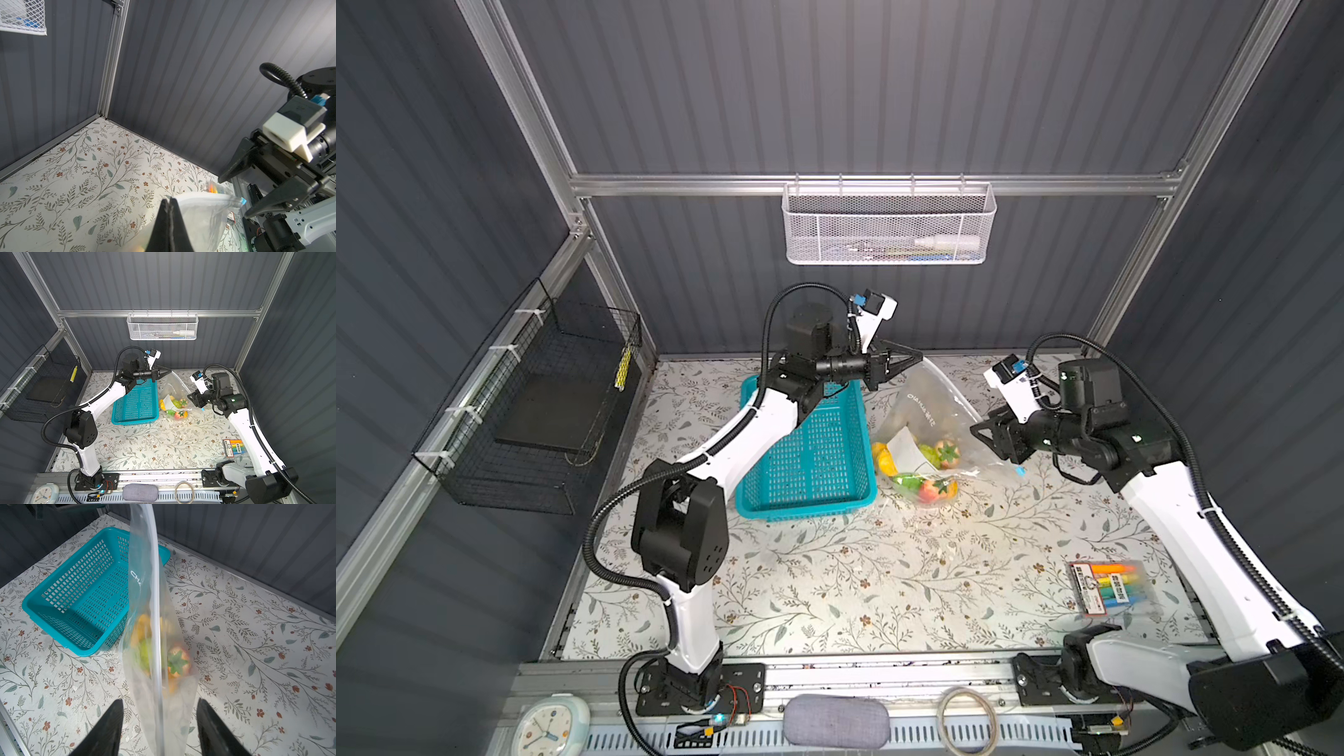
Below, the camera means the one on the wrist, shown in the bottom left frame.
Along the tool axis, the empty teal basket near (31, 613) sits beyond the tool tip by 10.5 in.
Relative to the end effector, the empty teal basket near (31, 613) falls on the left.
